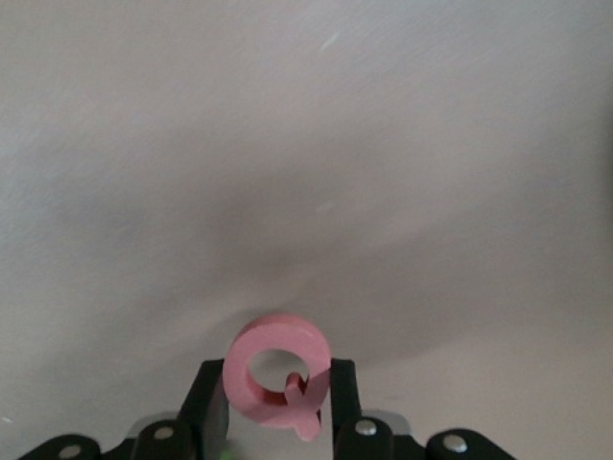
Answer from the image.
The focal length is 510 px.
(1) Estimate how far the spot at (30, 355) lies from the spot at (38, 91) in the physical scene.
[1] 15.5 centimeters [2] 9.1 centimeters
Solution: 2
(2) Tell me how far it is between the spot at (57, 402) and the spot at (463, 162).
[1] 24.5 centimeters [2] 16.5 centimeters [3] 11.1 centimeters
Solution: 2
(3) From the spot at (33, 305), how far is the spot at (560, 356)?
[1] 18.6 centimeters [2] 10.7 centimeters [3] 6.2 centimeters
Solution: 1
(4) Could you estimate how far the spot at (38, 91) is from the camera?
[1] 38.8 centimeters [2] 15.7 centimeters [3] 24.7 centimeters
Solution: 2
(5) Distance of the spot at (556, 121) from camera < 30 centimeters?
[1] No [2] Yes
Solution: 2
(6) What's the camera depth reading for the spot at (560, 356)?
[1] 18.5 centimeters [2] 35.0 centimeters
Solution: 1
